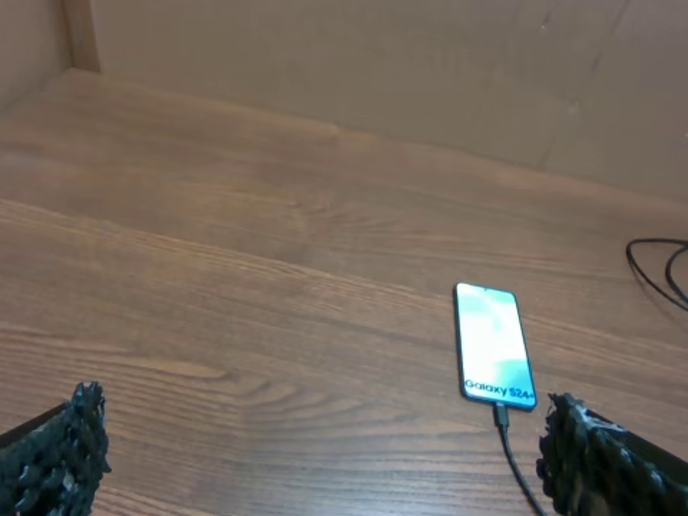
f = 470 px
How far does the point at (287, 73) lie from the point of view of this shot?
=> 79.0 centimetres from the camera.
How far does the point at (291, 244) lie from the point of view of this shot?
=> 58.2 centimetres from the camera.
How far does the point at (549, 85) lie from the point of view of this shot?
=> 75.5 centimetres from the camera.
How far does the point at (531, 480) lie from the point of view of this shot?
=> 41.3 centimetres from the camera.
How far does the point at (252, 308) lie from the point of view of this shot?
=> 49.7 centimetres from the camera.
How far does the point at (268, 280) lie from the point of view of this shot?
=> 53.2 centimetres from the camera.
